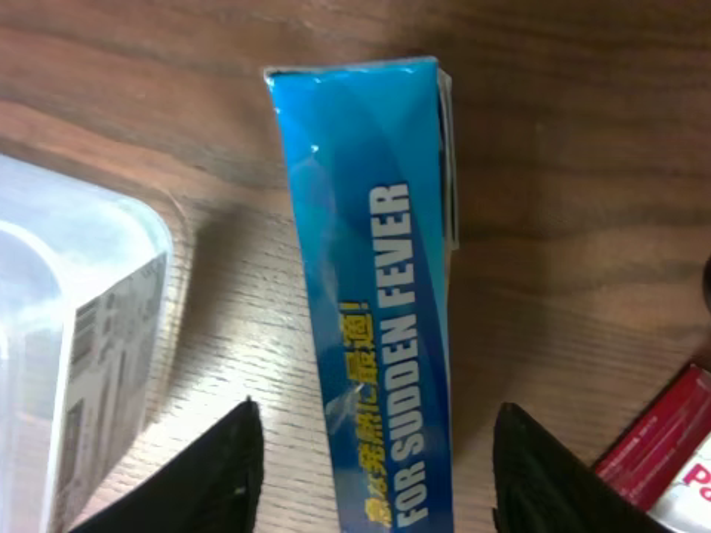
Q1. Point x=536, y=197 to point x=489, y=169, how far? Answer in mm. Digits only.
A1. 20

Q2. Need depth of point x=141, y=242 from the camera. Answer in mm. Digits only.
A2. 173

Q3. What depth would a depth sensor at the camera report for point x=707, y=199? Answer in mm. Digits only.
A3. 161

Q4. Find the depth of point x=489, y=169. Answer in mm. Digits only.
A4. 167

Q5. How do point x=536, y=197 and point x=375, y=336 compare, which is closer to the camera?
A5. point x=375, y=336

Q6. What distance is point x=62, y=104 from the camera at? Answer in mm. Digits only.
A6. 178

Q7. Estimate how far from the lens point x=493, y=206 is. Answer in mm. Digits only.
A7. 170

